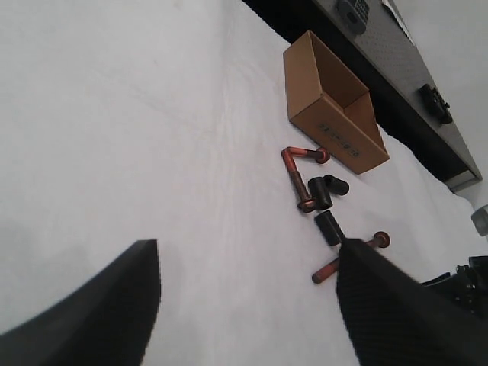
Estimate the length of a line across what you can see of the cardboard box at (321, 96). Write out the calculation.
True size: about 20.2 cm
Endpoints: (284, 59), (385, 160)
Size in the image = sqrt((385 - 284)^2 + (160 - 59)^2) = 143 px
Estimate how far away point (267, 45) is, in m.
0.541
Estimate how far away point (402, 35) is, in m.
1.165
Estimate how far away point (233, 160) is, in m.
0.350
